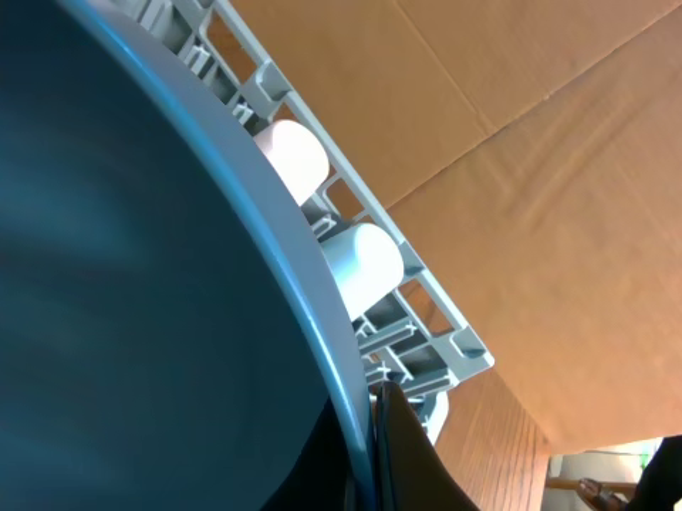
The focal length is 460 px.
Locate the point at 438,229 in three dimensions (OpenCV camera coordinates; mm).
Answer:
(113, -30, 529)

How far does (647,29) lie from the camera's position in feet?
1.156

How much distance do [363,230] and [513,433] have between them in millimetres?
379

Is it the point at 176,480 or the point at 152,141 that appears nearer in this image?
the point at 152,141

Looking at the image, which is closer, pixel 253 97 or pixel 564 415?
pixel 253 97

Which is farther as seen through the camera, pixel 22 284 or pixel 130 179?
pixel 22 284

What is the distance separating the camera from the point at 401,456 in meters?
0.067

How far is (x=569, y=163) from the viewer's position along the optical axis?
42.7 cm

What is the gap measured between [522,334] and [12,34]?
54.3cm

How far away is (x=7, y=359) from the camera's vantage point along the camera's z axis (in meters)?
0.138

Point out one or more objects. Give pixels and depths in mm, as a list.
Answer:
- dishwasher rack (411,307): 418 mm
- dark blue bowl (87,284): 124 mm

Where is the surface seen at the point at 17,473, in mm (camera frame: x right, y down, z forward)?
(-101, 69, 150)

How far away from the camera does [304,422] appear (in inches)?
4.59

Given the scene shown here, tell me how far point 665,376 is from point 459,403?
222 mm

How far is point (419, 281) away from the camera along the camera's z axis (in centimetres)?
40.6

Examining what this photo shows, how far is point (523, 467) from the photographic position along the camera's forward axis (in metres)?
0.551

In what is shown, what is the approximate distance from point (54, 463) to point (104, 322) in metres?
0.057

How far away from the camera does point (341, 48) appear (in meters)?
0.491
